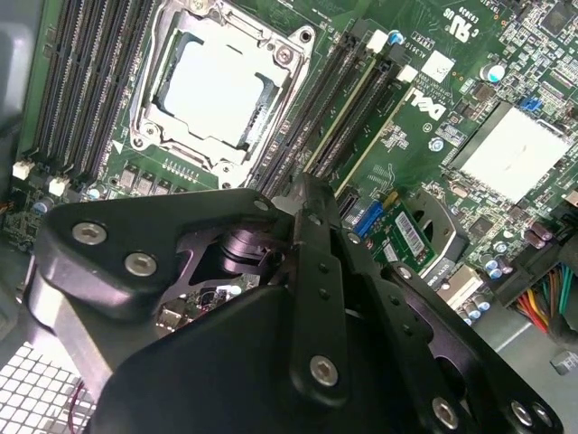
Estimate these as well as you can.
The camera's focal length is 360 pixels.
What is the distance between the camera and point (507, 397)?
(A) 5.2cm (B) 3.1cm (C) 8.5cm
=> C
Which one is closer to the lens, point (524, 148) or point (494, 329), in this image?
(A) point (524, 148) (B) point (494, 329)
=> A
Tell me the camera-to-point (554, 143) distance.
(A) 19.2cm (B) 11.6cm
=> A
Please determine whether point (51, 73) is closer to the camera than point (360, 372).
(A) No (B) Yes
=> A
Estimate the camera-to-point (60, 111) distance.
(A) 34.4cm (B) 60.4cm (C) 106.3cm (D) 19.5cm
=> D
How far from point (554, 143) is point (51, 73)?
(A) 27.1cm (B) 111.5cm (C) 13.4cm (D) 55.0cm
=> A
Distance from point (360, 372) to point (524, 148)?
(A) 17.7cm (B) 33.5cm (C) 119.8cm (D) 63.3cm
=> A
